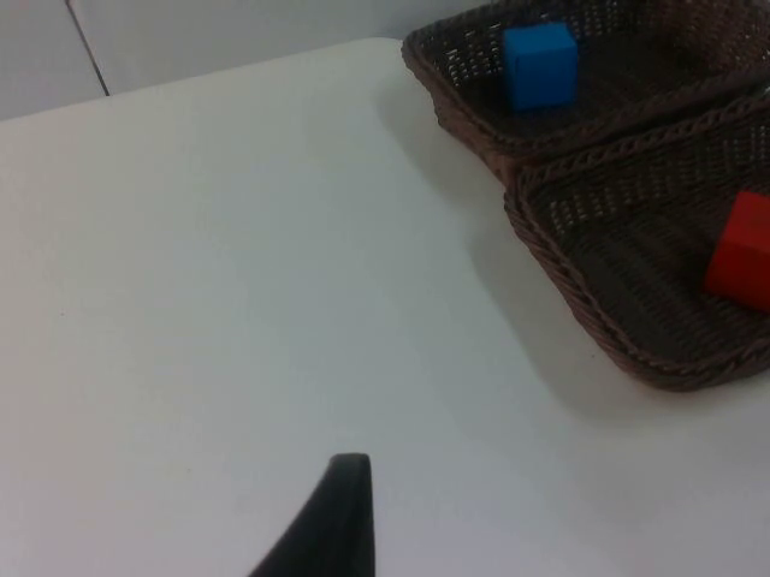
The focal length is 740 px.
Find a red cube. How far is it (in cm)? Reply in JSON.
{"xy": [739, 269], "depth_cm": 46.0}
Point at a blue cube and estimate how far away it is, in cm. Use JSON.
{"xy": [538, 53], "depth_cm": 58.5}
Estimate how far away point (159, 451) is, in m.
0.458
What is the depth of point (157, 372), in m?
0.499
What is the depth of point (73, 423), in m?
0.477
